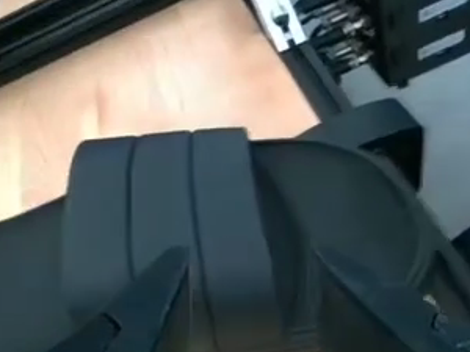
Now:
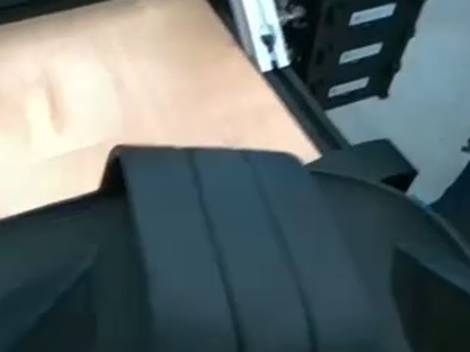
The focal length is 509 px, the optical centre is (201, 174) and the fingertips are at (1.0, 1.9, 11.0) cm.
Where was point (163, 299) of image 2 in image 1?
[69, 269]
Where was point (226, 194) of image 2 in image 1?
[155, 174]
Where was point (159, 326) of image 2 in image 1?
[63, 289]
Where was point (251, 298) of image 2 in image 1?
[149, 262]
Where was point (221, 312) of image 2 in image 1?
[120, 277]
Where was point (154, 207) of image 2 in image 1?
[87, 190]
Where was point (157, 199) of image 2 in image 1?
[92, 183]
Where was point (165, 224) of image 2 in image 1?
[90, 204]
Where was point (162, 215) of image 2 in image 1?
[91, 196]
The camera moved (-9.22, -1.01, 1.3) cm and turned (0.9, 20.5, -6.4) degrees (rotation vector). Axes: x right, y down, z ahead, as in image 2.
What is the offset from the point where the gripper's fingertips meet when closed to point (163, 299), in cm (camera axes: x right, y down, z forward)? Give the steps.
Same point in image 1: (69, 269)
Lens distortion: small
Corrected for the turn = (69, 269) rotated by (-0.9, -20.5, 6.4) degrees = (-170, 266)
Shift in x = -170 − 163 = -333 px
Pixels from centre = -170 − 201 = -371 px
Depth = (focal length × move right − pixels from centre × move ahead) ÷ shift = (509 × (-9.22) − (-371) × 1.3) ÷ (-333) = (-4692.98 − (-482.3)) ÷ (-333) = -4210.68 ÷ (-333) = 12.6 cm
Right of the camera = (x − centre x) × depth ÷ focal length = (163 − 201) × 12.6 ÷ 509 = -0.9 cm
Down from the camera = (y − centre y) × depth ÷ focal length = (299 − 174) × 12.6 ÷ 509 = 3.1 cm
From the fingertips = (right, down, depth) − fingertips = (-0.9, 3.1, 12.6) − (1.0, 1.9, 11.0) = (-1.9, 1.2, 1.6) cm
Between the fingers? maybe
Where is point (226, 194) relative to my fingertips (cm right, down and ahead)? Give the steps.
Same point in image 1: (155, 174)
Lens distortion: small
Corrected for the turn = (155, 174) rotated by (-0.9, -20.5, 6.4) degrees = (-43, 166)
Shift in x = -43 − 226 = -269 px
Pixels from centre = -43 − 201 = -244 px
Depth = (focal length × move right − pixels from centre × move ahead) ÷ shift = (509 × (-9.22) − (-244) × 1.3) ÷ (-269) = (-4692.98 − (-317.2)) ÷ (-269) = -4375.78 ÷ (-269) = 16.3 cm
Right of the camera = (x − centre x) × depth ÷ focal length = (226 − 201) × 16.3 ÷ 509 = 0.8 cm
Down from the camera = (y − centre y) × depth ÷ focal length = (194 − 174) × 16.3 ÷ 509 = 0.6 cm
From the fingertips = (right, down, depth) − fingertips = (0.8, 0.6, 16.3) − (1.0, 1.9, 11.0) = (-0.2, -1.3, 5.3) cm
Between the fingers? no
